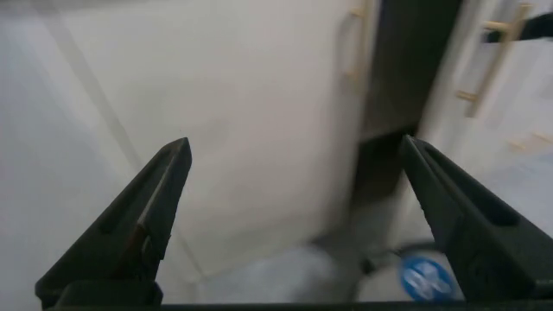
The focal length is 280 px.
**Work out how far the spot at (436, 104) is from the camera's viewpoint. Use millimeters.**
466 mm

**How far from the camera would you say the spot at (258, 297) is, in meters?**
0.748 m

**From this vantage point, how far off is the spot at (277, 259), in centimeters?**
81.4 cm

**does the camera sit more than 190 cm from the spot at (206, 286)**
nope

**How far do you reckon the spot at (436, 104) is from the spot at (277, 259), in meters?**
0.582 m

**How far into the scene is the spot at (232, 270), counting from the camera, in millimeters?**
791 mm

